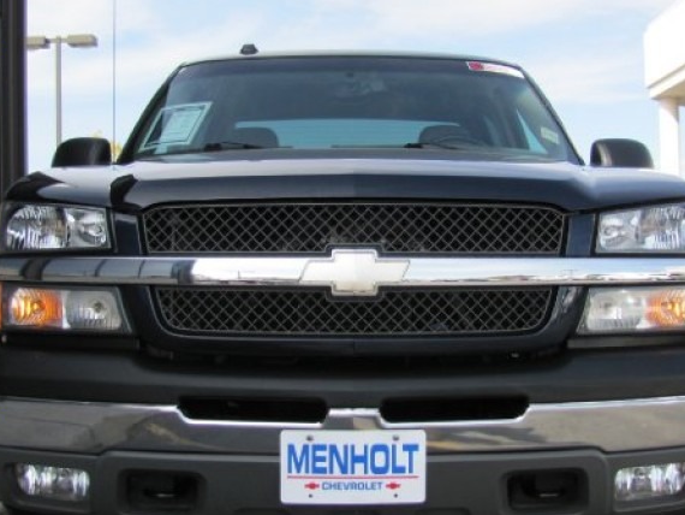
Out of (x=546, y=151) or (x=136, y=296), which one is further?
(x=546, y=151)

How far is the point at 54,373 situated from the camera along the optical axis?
243 cm

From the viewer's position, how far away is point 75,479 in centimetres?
243

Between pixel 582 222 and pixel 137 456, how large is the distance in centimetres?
137

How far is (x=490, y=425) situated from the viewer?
7.51ft

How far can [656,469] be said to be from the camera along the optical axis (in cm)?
244

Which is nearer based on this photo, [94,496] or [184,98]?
[94,496]

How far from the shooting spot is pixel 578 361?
2.40 meters

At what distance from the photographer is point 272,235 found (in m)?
2.51

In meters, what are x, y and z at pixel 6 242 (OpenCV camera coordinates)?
(-1.00, -0.04, 2.71)

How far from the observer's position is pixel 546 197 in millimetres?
2558

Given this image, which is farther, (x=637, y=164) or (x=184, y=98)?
(x=184, y=98)

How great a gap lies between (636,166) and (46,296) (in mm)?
2134

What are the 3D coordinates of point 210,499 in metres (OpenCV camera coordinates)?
(-0.34, 0.62, 2.31)

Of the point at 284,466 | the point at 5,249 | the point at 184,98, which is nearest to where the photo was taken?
the point at 284,466

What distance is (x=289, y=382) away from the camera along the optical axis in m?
2.31

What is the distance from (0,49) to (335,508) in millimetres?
8831

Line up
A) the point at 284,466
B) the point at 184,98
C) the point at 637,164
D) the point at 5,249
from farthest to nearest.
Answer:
the point at 184,98, the point at 637,164, the point at 5,249, the point at 284,466

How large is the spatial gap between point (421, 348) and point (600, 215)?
2.16 ft

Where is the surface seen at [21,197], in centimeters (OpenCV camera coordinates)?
(-96, -18, 271)

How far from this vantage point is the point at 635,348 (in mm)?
2505

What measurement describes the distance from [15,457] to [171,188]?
852mm

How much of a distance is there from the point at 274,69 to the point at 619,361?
229 cm
